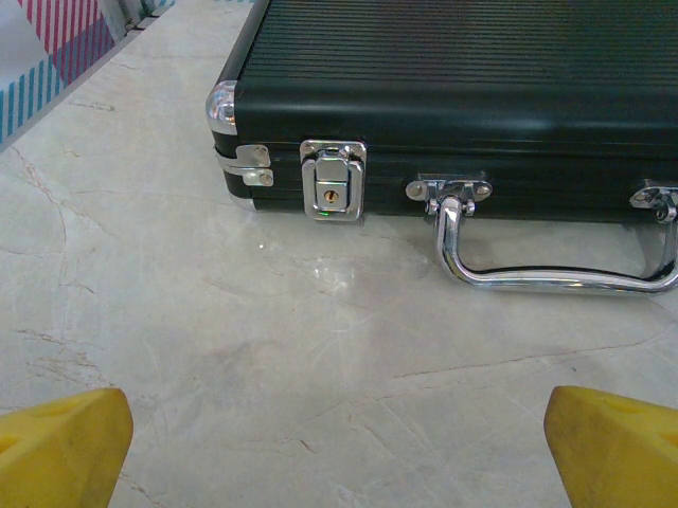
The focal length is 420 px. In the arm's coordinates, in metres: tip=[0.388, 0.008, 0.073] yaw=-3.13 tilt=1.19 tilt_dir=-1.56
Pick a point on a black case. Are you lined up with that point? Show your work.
Black case: at (545, 100)
Spot straight below the gripper: (335, 478)
Offset right in the image ≈ 0.079 m
Offset up in the image ≈ 0.110 m
Image right, in the arm's axes = (cos(yaw), sin(yaw)) = (cos(-3.13), sin(-3.13)) = (-1.000, -0.012)
Image up, in the arm's axes = (-sin(yaw), cos(yaw)) = (0.012, -1.000)
Move = offset right * image right + offset up * image up = 0.079 * (-1.000, -0.012) + 0.110 * (0.012, -1.000) = (-0.078, -0.111) m
Goal = tip + move = (0.388, 0.008) + (-0.078, -0.111) = (0.310, -0.103) m
Length of the move = sqrt((-0.078)^2 + (-0.111)^2) = 0.136 m
Lined up (within 0.02 m)? 0.136 >= 0.02, so no
